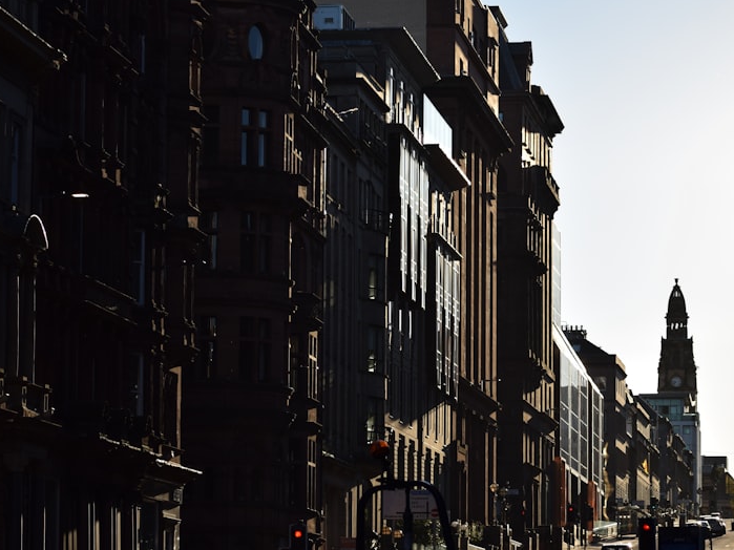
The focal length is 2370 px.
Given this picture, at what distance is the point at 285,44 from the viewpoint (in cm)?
7930

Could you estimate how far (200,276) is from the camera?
77.8 meters

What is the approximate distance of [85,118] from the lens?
57088 millimetres

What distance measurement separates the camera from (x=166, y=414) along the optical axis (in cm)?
6631

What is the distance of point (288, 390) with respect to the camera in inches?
3116

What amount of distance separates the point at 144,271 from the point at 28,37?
14.1m

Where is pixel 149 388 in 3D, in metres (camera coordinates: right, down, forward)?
(-5.74, 3.01, 62.63)

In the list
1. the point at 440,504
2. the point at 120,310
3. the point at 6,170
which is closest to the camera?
the point at 440,504

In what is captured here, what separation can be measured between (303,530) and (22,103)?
49.3ft

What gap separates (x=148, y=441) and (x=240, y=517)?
15.2m

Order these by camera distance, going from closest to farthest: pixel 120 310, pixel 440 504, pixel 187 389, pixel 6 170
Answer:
1. pixel 440 504
2. pixel 6 170
3. pixel 120 310
4. pixel 187 389

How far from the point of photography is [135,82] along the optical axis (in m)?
62.1

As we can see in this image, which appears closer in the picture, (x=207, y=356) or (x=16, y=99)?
(x=16, y=99)

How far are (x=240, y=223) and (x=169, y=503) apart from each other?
48.6 ft

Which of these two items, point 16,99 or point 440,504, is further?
point 16,99

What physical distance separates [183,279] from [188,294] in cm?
61

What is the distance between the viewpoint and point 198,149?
68129 millimetres

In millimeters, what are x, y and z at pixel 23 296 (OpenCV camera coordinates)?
(-7350, 461, 50804)

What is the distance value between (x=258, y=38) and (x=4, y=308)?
30.8 m

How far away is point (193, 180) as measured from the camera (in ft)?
222

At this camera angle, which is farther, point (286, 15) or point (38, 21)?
point (286, 15)

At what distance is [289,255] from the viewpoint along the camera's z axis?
79974 mm

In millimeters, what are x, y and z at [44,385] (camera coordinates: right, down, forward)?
(-7020, 2413, 51672)
